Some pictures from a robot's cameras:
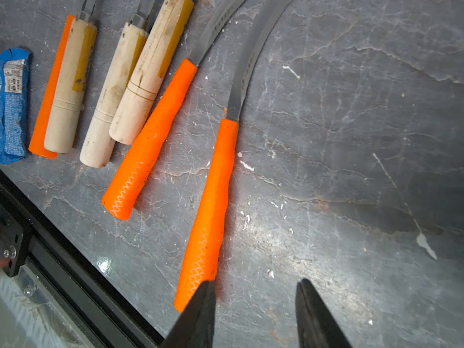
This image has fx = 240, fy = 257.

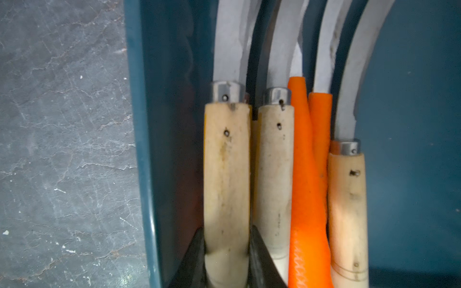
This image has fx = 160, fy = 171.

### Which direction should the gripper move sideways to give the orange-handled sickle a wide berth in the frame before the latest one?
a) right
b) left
a

